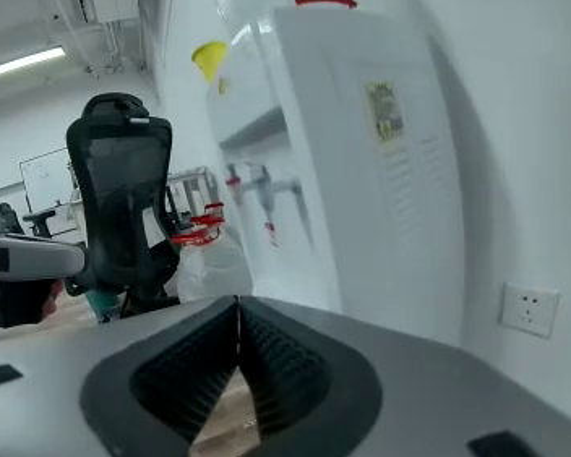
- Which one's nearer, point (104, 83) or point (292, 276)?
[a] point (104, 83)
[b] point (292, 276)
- b
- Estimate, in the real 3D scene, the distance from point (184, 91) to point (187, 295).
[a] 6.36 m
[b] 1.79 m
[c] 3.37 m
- b
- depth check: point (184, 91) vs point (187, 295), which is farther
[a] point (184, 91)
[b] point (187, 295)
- a
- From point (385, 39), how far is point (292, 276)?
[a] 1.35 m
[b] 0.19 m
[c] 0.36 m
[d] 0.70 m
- c
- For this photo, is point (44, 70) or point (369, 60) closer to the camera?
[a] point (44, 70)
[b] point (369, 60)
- b
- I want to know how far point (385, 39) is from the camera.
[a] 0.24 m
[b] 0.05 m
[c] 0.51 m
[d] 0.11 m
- a
